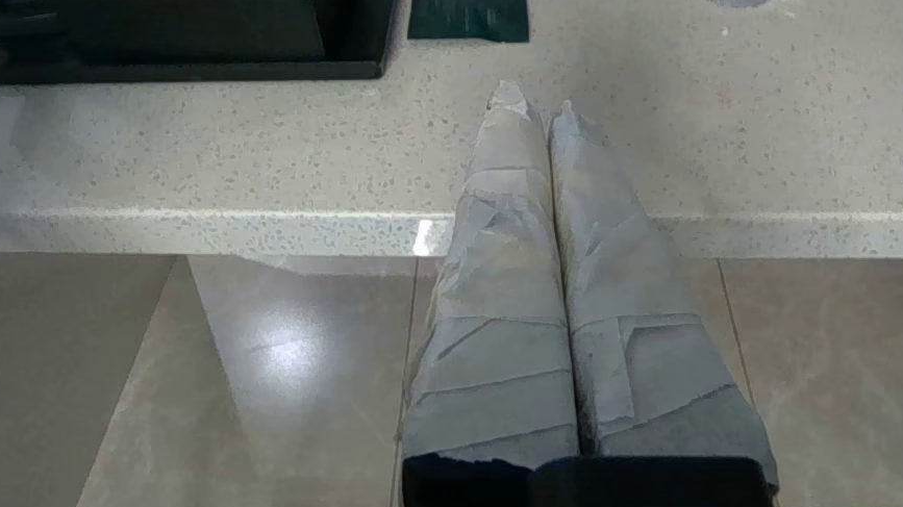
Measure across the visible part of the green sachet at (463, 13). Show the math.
Physical size: about 8.1 cm
Opposite edges: (409, 13), (528, 13)
Size in the image = 528 - 409 = 119 px
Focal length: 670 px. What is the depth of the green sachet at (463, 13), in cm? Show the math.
Distance = focal length * physical size / size in the image = 670 * 8.1 / 119 = 45.6 cm
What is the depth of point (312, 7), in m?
0.40
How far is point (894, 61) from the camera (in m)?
0.42
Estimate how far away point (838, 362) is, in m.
1.25
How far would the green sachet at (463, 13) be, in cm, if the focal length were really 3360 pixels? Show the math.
Distance = focal length * physical size / size in the image = 3360 * 8.1 / 119 = 228.7 cm
